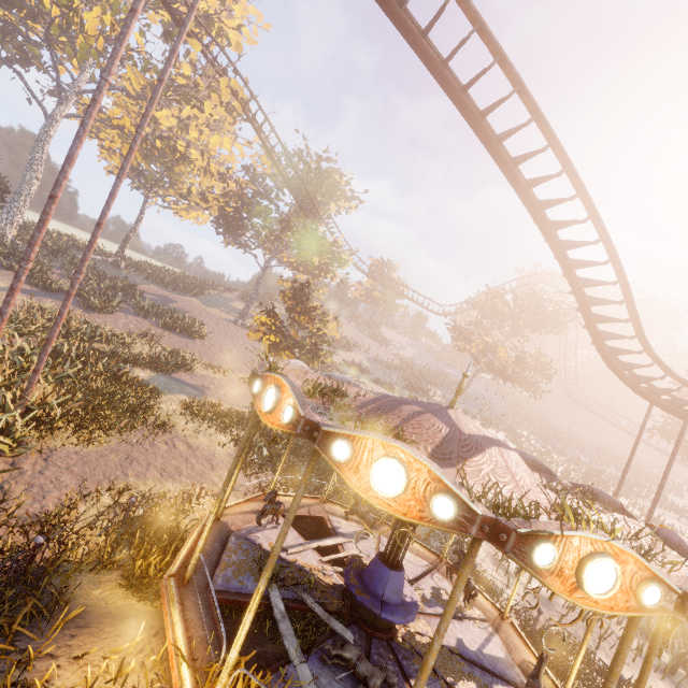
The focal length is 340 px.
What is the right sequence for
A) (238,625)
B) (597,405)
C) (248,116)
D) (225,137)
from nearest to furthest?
(238,625) < (248,116) < (225,137) < (597,405)

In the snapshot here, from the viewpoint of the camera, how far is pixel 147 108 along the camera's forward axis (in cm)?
876

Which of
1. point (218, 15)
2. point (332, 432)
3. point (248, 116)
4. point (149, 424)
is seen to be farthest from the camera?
point (218, 15)

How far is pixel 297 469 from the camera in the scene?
13.8 meters

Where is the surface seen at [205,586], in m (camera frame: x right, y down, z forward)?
(-2.36, 4.14, 5.88)

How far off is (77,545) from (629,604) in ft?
27.4

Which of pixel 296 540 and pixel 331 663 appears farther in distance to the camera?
pixel 296 540

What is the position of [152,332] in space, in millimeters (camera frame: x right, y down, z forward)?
(-12960, -762, 23234)

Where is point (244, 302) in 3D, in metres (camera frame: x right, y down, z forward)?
(-13.49, -5.61, 46.66)

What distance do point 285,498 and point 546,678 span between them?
22.3ft

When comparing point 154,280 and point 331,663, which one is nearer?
point 331,663

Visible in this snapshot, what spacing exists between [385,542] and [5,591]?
8.03m

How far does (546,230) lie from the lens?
1188 cm

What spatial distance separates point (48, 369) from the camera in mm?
9891

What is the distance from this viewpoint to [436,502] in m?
3.24

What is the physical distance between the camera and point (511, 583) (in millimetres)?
12875

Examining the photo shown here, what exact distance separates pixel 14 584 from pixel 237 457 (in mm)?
4053

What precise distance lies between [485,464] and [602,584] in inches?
87.7

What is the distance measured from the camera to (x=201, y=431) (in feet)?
41.4

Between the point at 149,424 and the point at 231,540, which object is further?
the point at 149,424

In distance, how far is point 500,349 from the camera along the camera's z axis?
3284 centimetres

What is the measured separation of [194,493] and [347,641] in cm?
547

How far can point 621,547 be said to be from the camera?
3.14m
